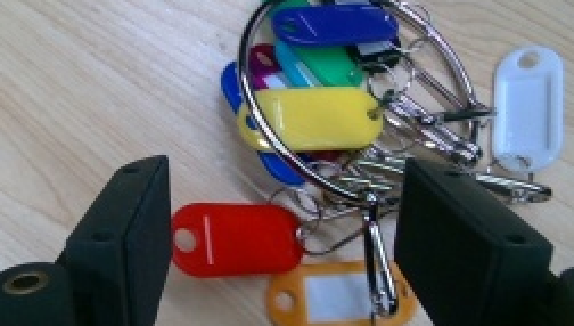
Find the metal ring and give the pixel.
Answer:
(244,62)

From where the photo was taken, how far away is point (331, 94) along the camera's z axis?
6.46 inches

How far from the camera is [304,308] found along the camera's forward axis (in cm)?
15.5

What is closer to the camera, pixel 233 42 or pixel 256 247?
pixel 256 247

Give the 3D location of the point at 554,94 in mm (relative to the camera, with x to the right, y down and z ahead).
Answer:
(92, -23, 179)

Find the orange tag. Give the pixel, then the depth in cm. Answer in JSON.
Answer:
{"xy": [340, 299], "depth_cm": 15.8}

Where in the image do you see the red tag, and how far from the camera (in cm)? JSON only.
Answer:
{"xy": [238, 238], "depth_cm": 14.6}

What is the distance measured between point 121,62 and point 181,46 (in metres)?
0.02

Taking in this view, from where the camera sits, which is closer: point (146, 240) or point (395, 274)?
point (146, 240)

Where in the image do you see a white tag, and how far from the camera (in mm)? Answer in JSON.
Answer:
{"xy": [527, 103], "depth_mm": 183}

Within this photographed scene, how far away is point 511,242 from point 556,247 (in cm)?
12.3

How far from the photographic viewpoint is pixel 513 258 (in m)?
0.07

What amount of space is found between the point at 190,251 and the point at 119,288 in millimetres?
67

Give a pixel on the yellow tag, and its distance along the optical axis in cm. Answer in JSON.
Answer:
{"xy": [315, 117], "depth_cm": 16.0}

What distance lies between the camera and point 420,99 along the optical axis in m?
0.19

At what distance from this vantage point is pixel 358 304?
158mm

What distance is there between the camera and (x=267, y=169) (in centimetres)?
16.1

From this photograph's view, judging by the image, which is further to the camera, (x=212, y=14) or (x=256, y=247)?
(x=212, y=14)

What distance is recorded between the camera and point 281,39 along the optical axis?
164 millimetres

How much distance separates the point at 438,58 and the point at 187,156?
0.10m

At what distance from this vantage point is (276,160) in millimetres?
158

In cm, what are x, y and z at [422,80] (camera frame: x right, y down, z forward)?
(5.0, -3.0, 18.9)
